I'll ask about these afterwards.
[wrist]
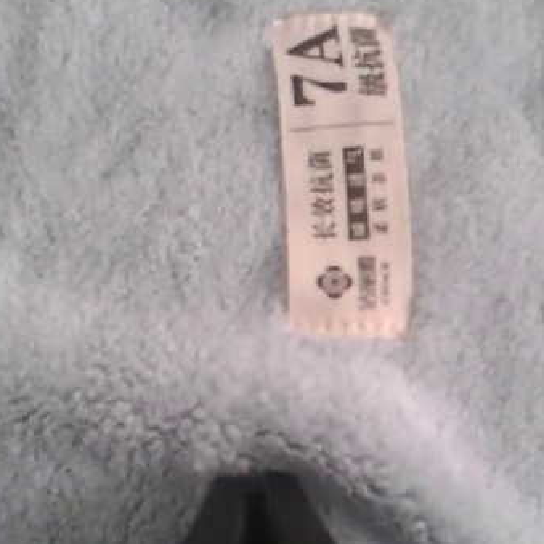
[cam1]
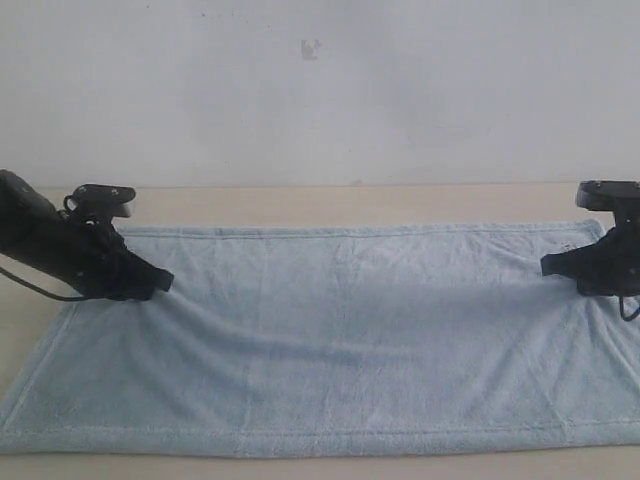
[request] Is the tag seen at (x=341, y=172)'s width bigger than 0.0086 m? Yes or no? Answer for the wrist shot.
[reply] yes
